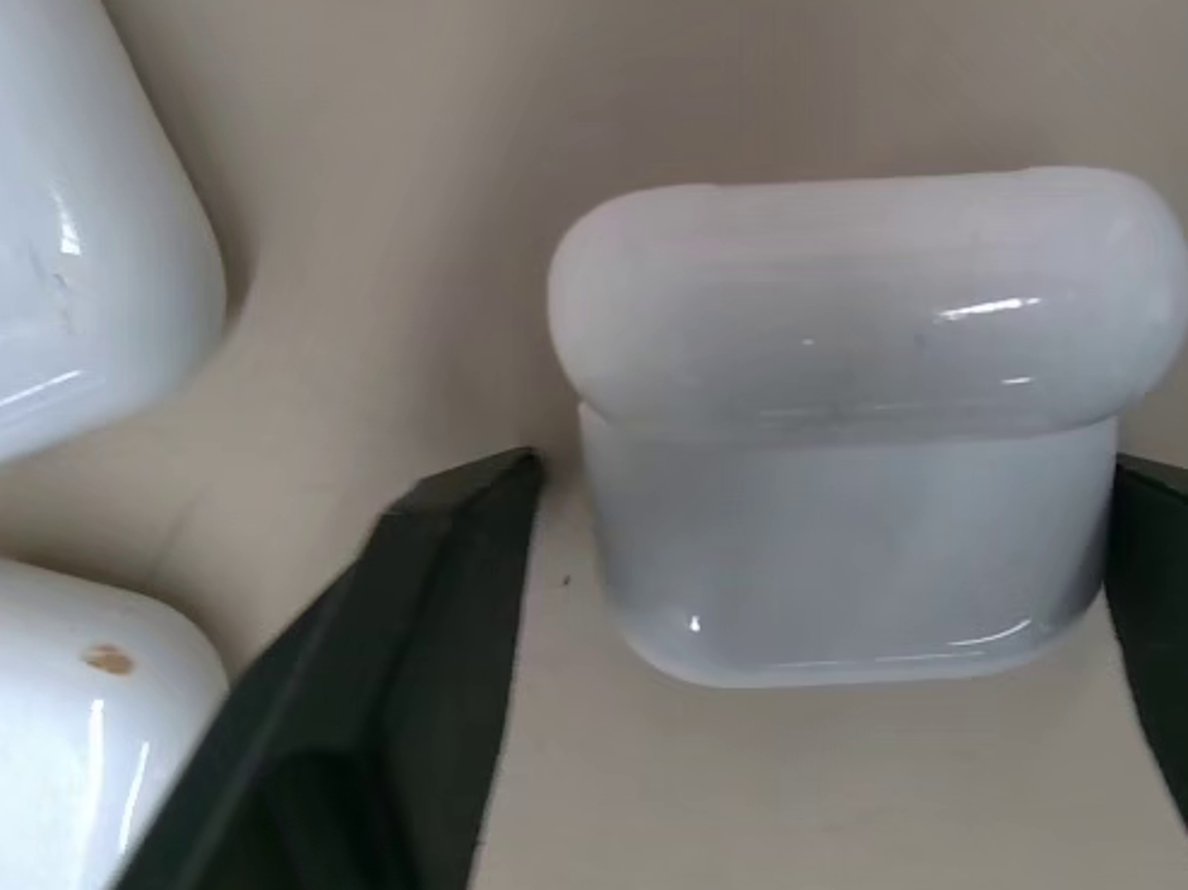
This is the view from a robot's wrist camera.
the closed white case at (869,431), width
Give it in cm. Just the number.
4.6
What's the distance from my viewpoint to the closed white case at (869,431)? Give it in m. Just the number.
0.077
